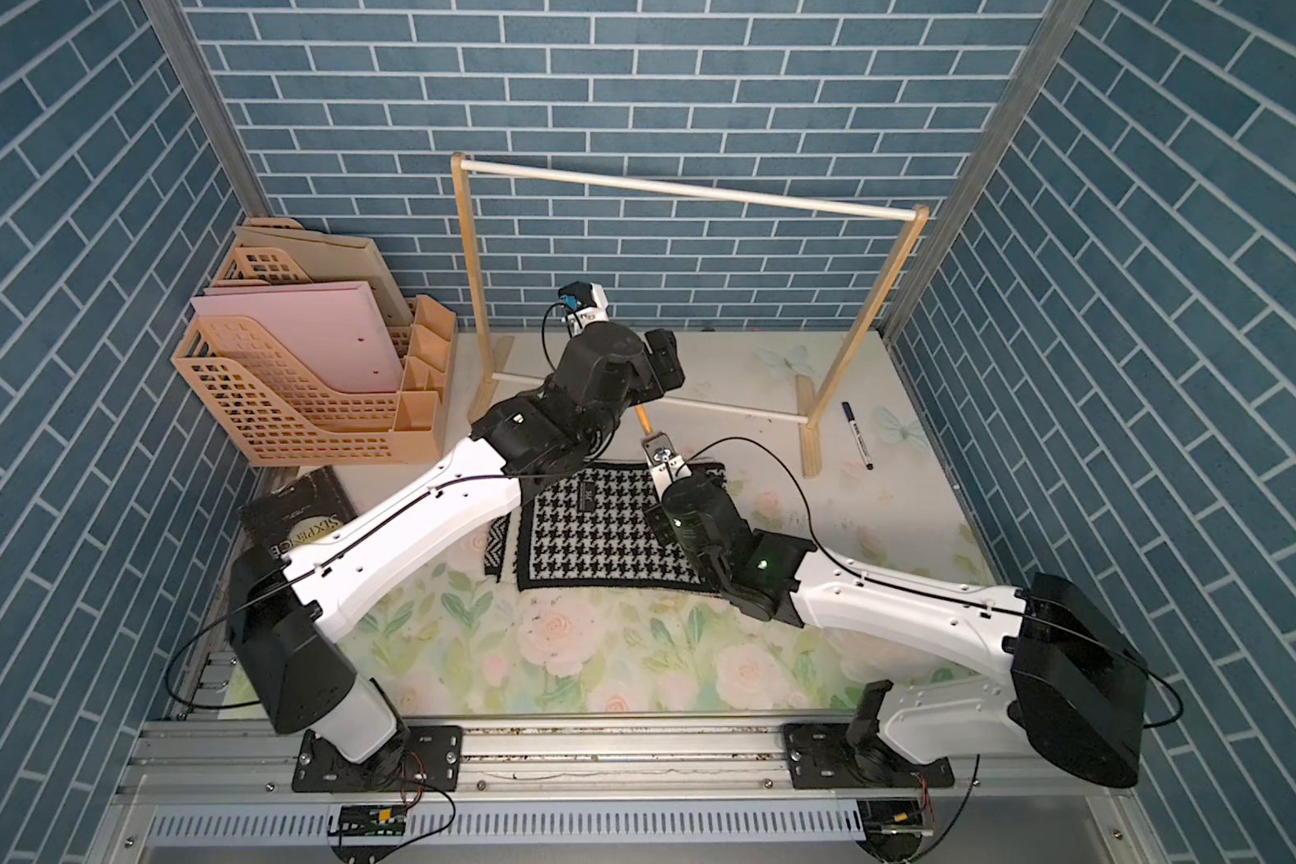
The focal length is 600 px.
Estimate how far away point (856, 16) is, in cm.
82.1
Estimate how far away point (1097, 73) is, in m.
0.779
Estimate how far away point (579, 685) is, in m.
0.814
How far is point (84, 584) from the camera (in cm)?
68.0
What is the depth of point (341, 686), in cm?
46.4
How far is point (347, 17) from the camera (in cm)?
82.0
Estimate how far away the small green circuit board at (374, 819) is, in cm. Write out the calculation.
Endpoints: (340, 819), (407, 819)
True size ≈ 8.2 cm
Size in the image = 407 - 340 = 67 px
Distance from the camera = focal length * true size / size in the image = 600 * 8.2 / 67 = 73.4 cm
